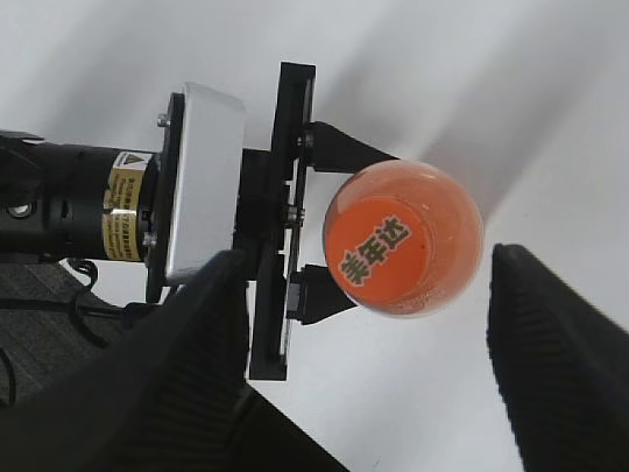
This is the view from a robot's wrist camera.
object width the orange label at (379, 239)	0.030 m.
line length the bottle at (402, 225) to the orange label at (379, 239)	0.008 m.
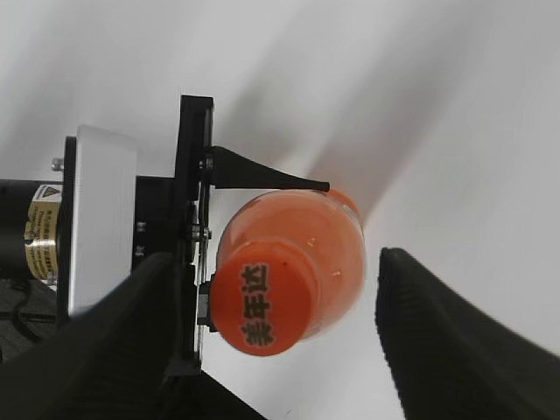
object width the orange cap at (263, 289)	0.030 m.
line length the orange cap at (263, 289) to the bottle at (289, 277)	0.008 m.
